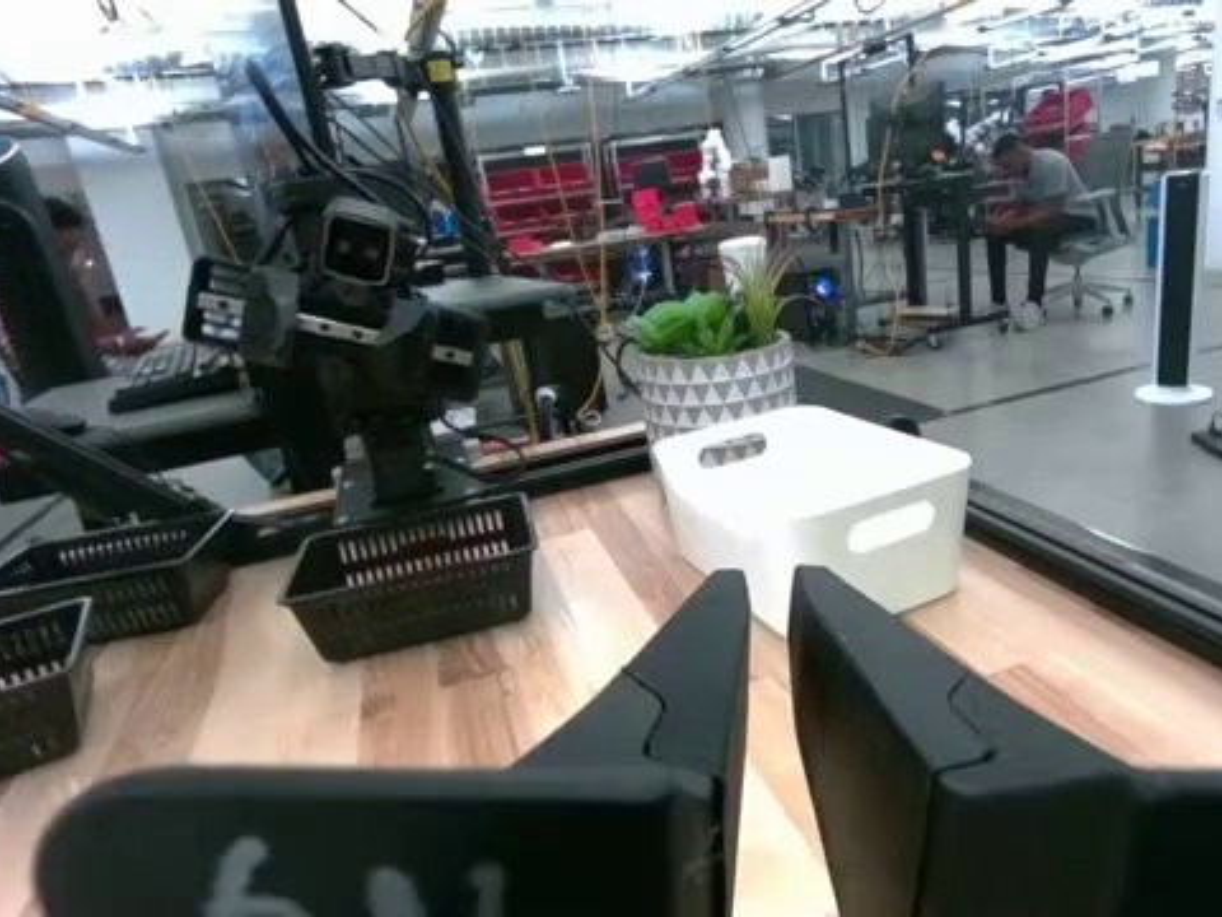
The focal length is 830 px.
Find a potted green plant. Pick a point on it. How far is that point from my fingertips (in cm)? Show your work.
Where the fingertips would meet: at (771, 603), depth ≈ 10.9 cm
Potted green plant: at (714, 345), depth ≈ 72.6 cm
Forward = object depth - fingertip depth = 72.6 - 10.9 = 61.7 cm
Right of the fingertips ≈ 0.9 cm
Down from the fingertips ≈ -12.1 cm
Distance = √(forward² + right² + down²) = √(61.7² + 0.9² + (-12.1)²) = 62.9 cm
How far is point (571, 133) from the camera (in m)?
4.130
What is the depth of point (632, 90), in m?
4.147
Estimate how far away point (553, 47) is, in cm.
401.1
